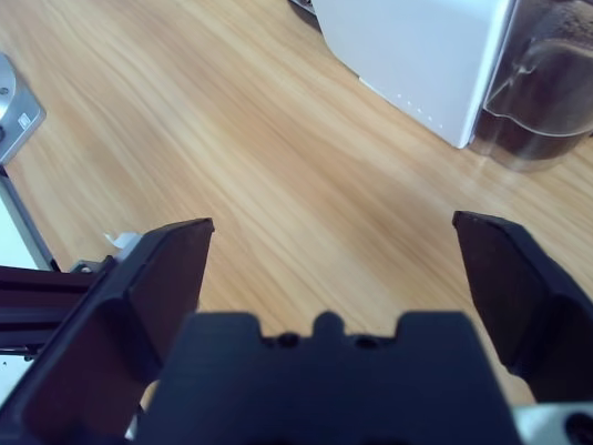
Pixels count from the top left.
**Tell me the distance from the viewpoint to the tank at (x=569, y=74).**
5.9 in

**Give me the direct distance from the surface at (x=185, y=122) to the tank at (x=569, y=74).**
14.0 in

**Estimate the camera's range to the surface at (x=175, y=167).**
15.0 in

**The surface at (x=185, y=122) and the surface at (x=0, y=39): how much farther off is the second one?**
7.0 in

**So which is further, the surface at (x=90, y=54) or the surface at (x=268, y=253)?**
the surface at (x=90, y=54)

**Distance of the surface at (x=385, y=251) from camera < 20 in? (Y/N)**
Y

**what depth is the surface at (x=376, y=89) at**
12.4 in

